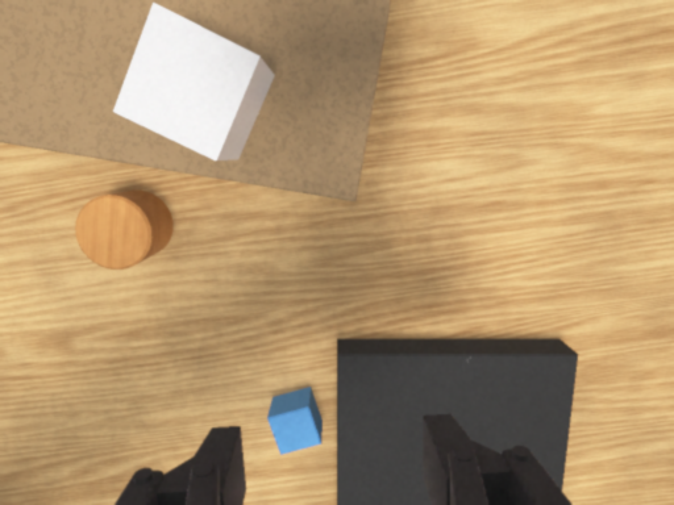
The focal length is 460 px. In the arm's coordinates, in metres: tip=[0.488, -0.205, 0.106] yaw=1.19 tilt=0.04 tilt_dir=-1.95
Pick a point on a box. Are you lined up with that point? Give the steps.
Box: at (456, 382)
Where the gripper would land: (335, 323)
Error right in the image ≈ 0.061 m
Error up in the image ≈ -0.026 m
Image right, in the arm's axes = (cos(yaw), sin(yaw)) = (cos(1.19), sin(1.19)) = (0.372, 0.928)
Image up, in the arm's axes = (-sin(yaw), cos(yaw)) = (-0.928, 0.372)
Move = error right × image right + error up × image up = 0.061 × (0.372, 0.928) + (-0.026) × (-0.928, 0.372) = (0.047, 0.047) m
Target = tip + move = (0.488, -0.205) + (0.047, 0.047) = (0.535, -0.158) m
Distance to move = √(0.047² + 0.047²) = 0.066 m
Lined up (within 0.02 m)? 0.066 ≥ 0.02, so no
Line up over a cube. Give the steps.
Cube: at (295, 421)
Where the gripper would land: (335, 323)
Error right in the image ≈ -0.022 m
Error up in the image ≈ -0.044 m
Image right, in the arm's axes = (cos(yaw), sin(yaw)) = (cos(1.19), sin(1.19)) = (0.372, 0.928)
Image up, in the arm's axes = (-sin(yaw), cos(yaw)) = (-0.928, 0.372)
Move = error right × image right + error up × image up = -0.022 × (0.372, 0.928) + (-0.044) × (-0.928, 0.372) = (0.033, -0.037) m
Target = tip + move = (0.488, -0.205) + (0.033, -0.037) = (0.521, -0.242) m
Distance to move = √(0.033² + (-0.037)²) = 0.050 m
Lined up before moving (within 0.02 m)? 0.050 ≥ 0.02, so no
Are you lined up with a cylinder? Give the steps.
Cylinder: at (124, 228)
Where the gripper would land: (335, 323)
Error right in the image ≈ -0.094 m
Error up in the image ≈ 0.062 m
Image right, in the arm's axes = (cos(yaw), sin(yaw)) = (cos(1.19), sin(1.19)) = (0.372, 0.928)
Image up, in the arm's axes = (-sin(yaw), cos(yaw)) = (-0.928, 0.372)
Move = error right × image right + error up × image up = -0.094 × (0.372, 0.928) + 0.062 × (-0.928, 0.372) = (-0.093, -0.064) m
Target = tip + move = (0.488, -0.205) + (-0.093, -0.064) = (0.395, -0.269) m
Distance to move = √((-0.093)² + (-0.064)²) = 0.113 m
Lined up (within 0.02 m)? 0.113 ≥ 0.02, so no
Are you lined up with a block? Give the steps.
Block: at (194, 86)
Where the gripper would land: (335, 323)
Error right in the image ≈ -0.046 m
Error up in the image ≈ 0.117 m
Image right, in the arm's axes = (cos(yaw), sin(yaw)) = (cos(1.19), sin(1.19)) = (0.372, 0.928)
Image up, in the arm's axes = (-sin(yaw), cos(yaw)) = (-0.928, 0.372)
Move = error right × image right + error up × image up = -0.046 × (0.372, 0.928) + 0.117 × (-0.928, 0.372) = (-0.126, 0.001) m
Target = tip + move = (0.488, -0.205) + (-0.126, 0.001) = (0.362, -0.204) m
Distance to move = √((-0.126)² + 0.001²) = 0.126 m
Lined up (within 0.02 m)? 0.126 ≥ 0.02, so no
